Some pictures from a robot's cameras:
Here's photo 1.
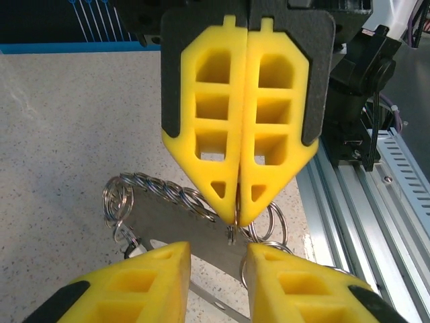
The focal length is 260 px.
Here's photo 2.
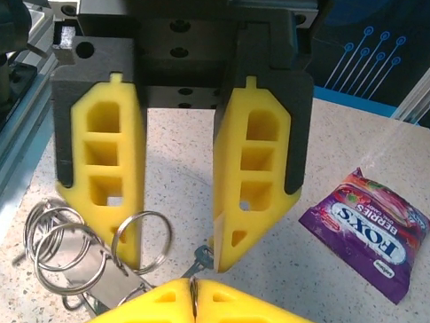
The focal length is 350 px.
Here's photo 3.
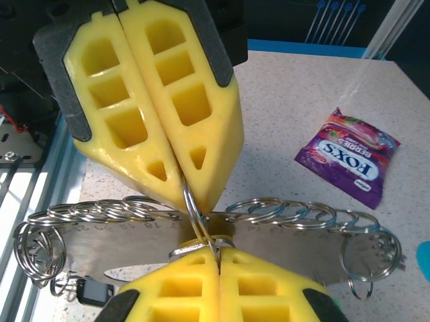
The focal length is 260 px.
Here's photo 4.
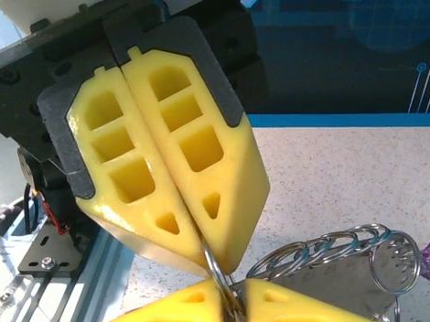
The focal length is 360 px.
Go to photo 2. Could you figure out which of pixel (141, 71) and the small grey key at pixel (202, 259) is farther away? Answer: The small grey key at pixel (202, 259)
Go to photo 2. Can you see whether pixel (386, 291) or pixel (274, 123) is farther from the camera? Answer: Pixel (386, 291)
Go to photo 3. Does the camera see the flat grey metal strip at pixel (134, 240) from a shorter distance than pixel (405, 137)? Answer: Yes
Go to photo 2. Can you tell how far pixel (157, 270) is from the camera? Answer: 0.325 m
